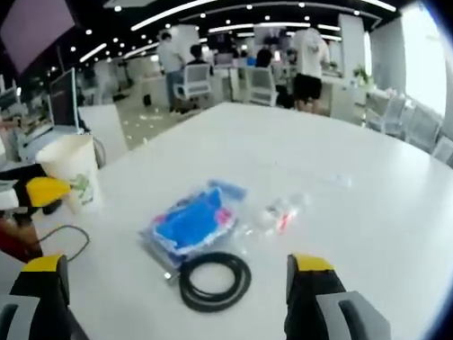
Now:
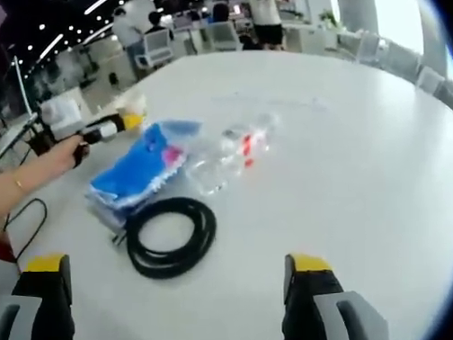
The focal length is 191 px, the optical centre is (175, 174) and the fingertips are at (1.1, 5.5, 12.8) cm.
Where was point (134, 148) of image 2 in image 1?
[193, 205]
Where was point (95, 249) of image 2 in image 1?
[148, 282]
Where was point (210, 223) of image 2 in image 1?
[248, 276]
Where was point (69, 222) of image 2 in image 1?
[119, 253]
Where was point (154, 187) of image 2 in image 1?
[208, 242]
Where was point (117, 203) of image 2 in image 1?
[177, 251]
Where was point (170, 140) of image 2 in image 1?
[223, 203]
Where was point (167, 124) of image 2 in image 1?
[221, 187]
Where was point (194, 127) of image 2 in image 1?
[242, 193]
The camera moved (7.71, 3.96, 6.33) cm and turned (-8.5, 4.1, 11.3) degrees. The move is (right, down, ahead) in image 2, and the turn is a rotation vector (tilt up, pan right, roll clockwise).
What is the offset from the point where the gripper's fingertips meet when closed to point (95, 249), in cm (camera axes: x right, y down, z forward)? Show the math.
Match in image 1: (148, 282)
Lens distortion: too large to triangulate
Estimated depth ≈ 23.7 cm
Right of the camera ≈ -11.2 cm
Down from the camera ≈ 10.6 cm
From the fingertips = (right, down, depth) − fingertips = (-11.2, 10.6, 23.7) − (1.1, 5.5, 12.8) = (-12.3, 5.1, 10.9) cm
Between the fingers? no
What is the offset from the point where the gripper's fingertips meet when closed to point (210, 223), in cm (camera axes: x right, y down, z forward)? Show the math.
Match in image 1: (248, 276)
Lens distortion: too large to triangulate
Estimated depth ≈ 20.9 cm
Right of the camera ≈ 4.0 cm
Down from the camera ≈ 5.5 cm
From the fingertips = (right, down, depth) − fingertips = (4.0, 5.5, 20.9) − (1.1, 5.5, 12.8) = (2.9, 0.0, 8.1) cm
Between the fingers? no
